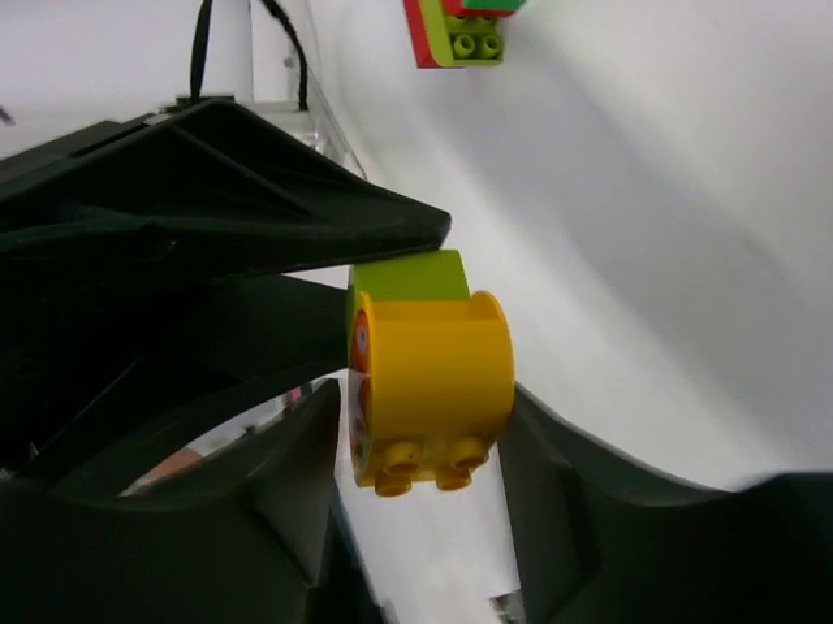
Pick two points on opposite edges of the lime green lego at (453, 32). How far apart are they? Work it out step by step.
Physical size ≈ 3.6 cm
Opposite edges: (428, 34), (496, 30)
Size in pixels = √((496 − 428)² + (34 − 30)²) = 68 px
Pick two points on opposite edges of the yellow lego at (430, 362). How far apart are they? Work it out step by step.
Physical size ≈ 6.1 cm
Opposite edges: (428, 254), (434, 480)
Size in pixels = √((434 − 428)² + (480 − 254)²) = 226 px
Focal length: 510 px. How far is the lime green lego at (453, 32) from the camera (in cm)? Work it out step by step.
Depth = focal length × physical size / size in pixels = 510 × 3.6 / 68 = 27.0 cm
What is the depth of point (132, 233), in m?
0.106
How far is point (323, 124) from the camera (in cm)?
53.6
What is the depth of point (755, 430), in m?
0.187
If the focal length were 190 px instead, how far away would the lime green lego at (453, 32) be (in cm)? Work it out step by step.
Depth = focal length × physical size / size in pixels = 190 × 3.6 / 68 = 10.1 cm
